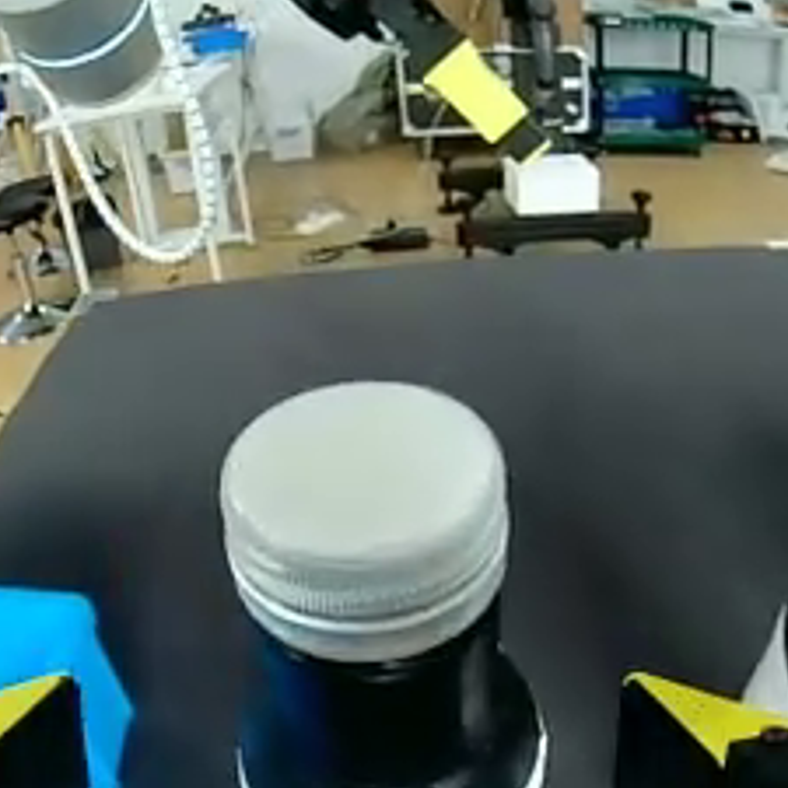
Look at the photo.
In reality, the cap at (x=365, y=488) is 0.036 meters wide.
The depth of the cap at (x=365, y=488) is 0.094 meters.
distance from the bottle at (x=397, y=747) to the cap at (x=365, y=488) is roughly 0.044 meters
